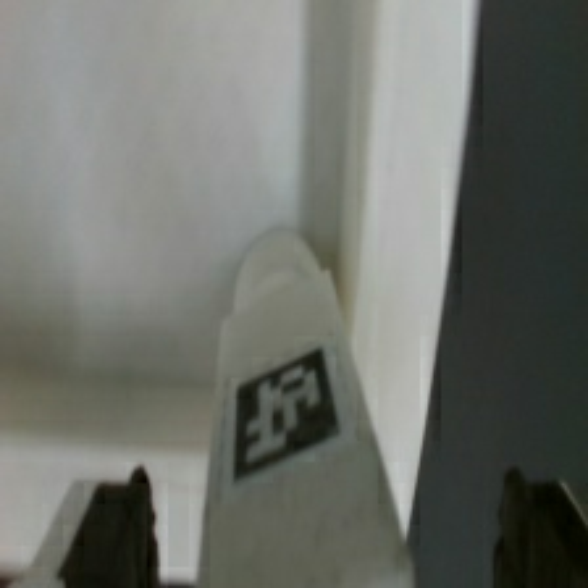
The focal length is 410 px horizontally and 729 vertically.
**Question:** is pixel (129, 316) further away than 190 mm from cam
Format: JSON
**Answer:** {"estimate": false}

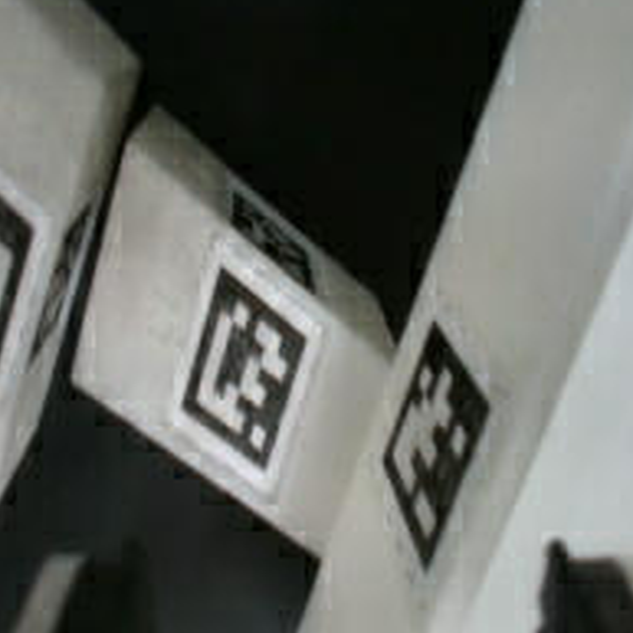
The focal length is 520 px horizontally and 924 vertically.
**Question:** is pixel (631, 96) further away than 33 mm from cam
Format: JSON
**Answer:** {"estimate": true}

